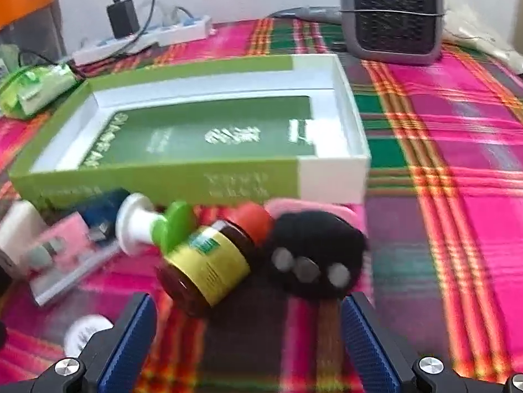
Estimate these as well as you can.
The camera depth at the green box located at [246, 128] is 25.8 cm.
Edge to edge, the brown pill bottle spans 2.9 cm.
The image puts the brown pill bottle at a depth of 13.8 cm.
